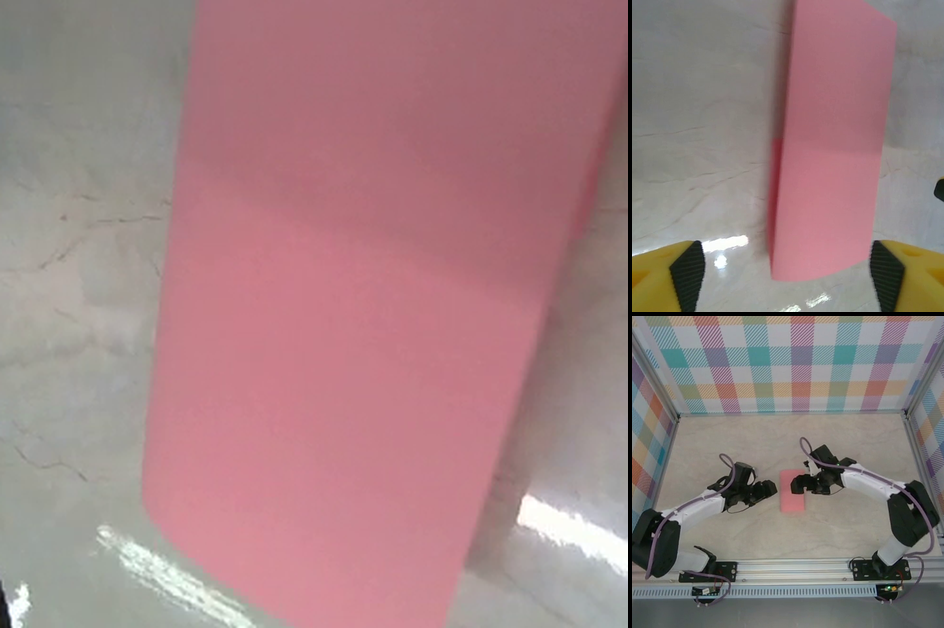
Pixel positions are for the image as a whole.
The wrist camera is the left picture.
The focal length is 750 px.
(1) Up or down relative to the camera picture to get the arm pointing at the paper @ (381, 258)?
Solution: Up.
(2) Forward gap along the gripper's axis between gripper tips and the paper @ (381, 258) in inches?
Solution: Approx. 3.1 inches.
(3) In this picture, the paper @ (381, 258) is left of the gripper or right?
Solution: Right.
